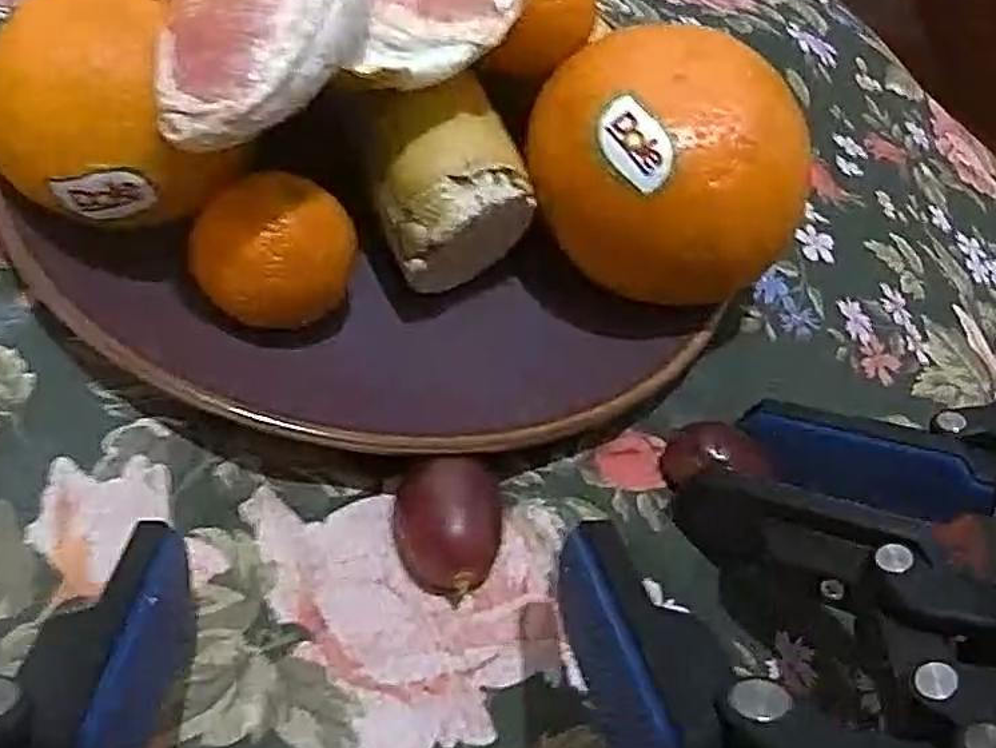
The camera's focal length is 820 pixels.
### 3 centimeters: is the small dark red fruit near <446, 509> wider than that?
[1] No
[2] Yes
1

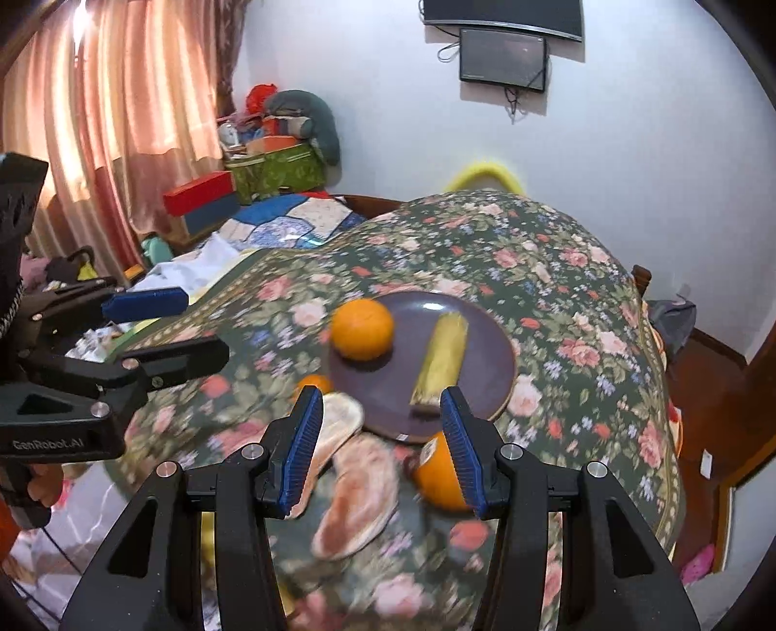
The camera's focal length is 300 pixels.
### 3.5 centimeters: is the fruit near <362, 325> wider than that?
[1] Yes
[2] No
1

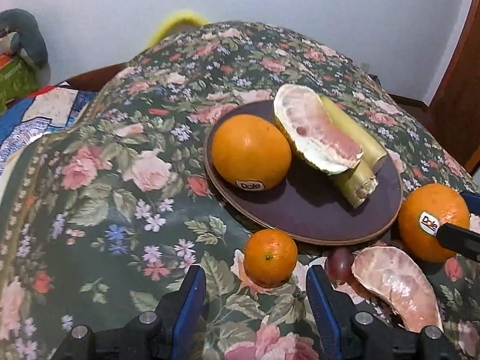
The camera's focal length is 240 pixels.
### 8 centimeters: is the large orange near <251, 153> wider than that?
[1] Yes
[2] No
2

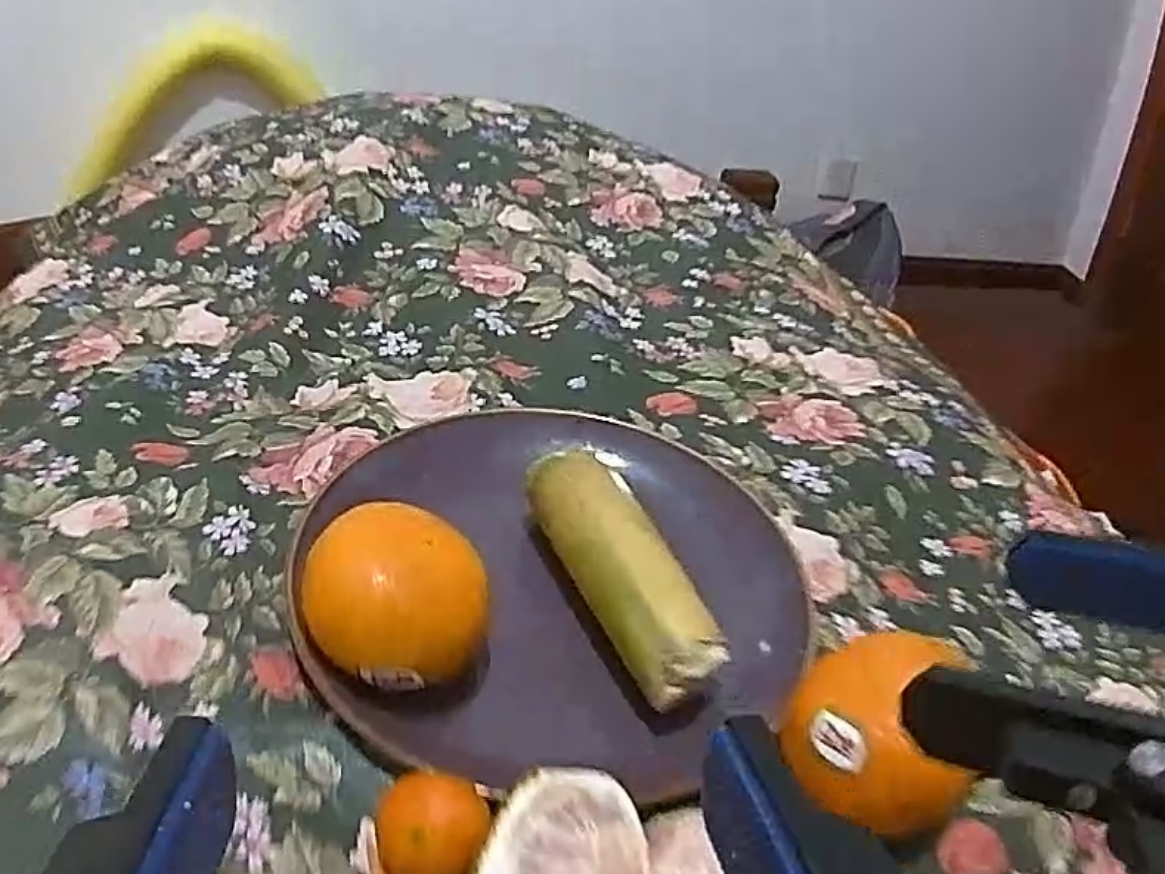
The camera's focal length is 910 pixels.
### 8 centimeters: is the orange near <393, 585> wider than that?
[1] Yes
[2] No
2

